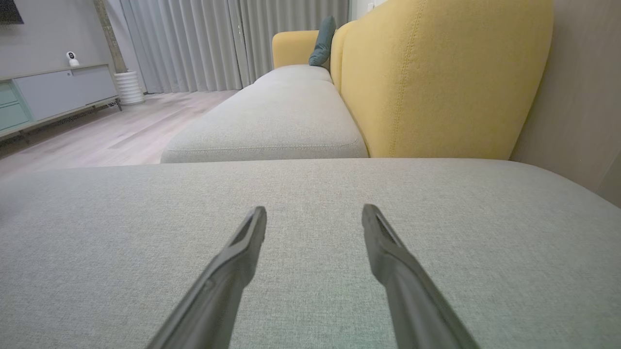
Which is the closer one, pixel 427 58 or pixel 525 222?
pixel 525 222

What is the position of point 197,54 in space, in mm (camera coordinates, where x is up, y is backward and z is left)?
(1985, -3338, 1607)

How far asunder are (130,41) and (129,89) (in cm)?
87.3

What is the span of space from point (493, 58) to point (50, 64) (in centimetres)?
343.1

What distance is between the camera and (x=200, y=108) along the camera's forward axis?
8.447ft

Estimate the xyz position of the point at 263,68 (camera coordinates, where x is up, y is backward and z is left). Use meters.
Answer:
(1.823, -3.455, 0.691)

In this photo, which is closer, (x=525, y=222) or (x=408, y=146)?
(x=525, y=222)

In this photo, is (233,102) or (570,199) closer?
(570,199)

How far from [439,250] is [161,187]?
1.191ft

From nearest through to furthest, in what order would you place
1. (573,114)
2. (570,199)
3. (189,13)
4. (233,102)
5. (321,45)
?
(570,199) → (573,114) → (233,102) → (321,45) → (189,13)

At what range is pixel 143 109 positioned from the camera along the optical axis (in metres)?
2.67

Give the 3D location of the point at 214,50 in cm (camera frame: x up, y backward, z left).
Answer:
(201.3, -331.3, 135.4)

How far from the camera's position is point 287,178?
1.160ft

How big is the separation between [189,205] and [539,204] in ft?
1.42

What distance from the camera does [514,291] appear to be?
18.7 centimetres

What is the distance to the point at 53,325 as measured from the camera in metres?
0.17

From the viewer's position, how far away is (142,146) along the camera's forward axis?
1.63 metres

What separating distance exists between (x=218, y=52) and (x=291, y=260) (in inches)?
155.49

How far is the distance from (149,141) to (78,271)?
1833 mm

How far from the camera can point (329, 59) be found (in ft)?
7.28

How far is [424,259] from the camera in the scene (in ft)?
0.71

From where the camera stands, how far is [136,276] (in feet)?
0.69

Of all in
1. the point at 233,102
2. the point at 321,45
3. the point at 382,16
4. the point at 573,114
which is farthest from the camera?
the point at 321,45
